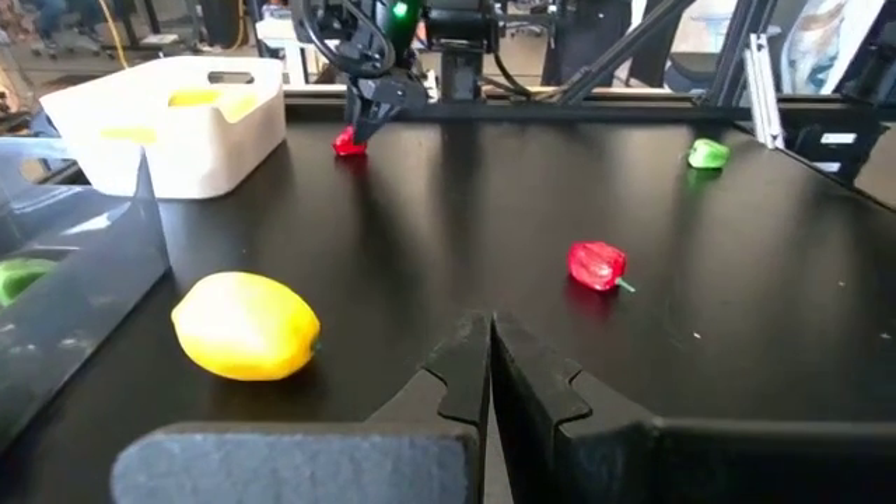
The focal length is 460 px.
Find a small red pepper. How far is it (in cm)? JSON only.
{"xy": [595, 261], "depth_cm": 28.7}
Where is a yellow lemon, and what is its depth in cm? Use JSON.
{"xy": [247, 326], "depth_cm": 20.2}
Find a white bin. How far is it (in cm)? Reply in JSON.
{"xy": [210, 140], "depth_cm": 36.9}
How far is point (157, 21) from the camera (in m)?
4.350
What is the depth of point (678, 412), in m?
0.214
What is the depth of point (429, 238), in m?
0.342
